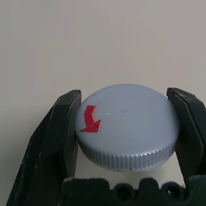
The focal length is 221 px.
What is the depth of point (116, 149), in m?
0.09
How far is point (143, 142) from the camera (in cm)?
9.0
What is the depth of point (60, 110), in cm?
9.6
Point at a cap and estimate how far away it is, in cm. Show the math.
Location: (126, 125)
Edges: (75, 127), (179, 127)
Size in the image = 179 - 75 = 104 px
Real size ≈ 4.6 cm
Distance from the camera = focal length · real size / size in the image = 221 · 4.6 / 104 = 9.8 cm
